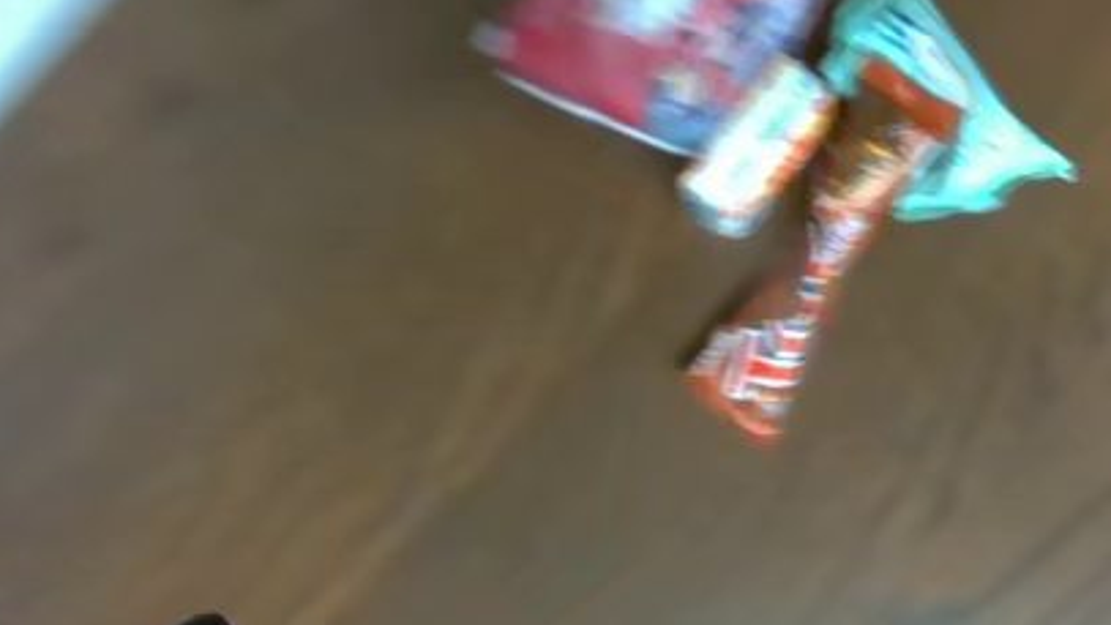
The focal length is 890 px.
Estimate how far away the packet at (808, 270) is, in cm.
39.3
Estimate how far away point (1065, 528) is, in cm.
39.4
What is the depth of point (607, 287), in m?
0.43
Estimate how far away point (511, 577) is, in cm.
42.1
